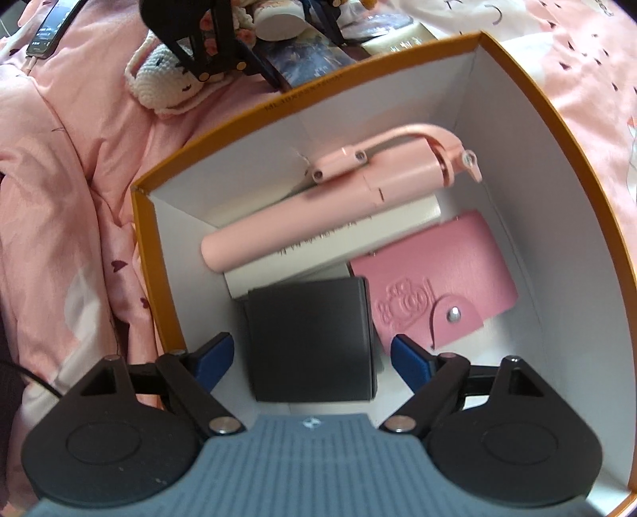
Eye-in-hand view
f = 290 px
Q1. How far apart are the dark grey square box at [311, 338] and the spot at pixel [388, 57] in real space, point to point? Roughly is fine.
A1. 16 centimetres

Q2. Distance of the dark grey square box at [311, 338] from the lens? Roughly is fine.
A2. The depth is 17 centimetres.

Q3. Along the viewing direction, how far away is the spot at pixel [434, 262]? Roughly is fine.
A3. Approximately 19 centimetres.

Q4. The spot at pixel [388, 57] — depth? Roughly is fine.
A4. Depth: 11 centimetres.

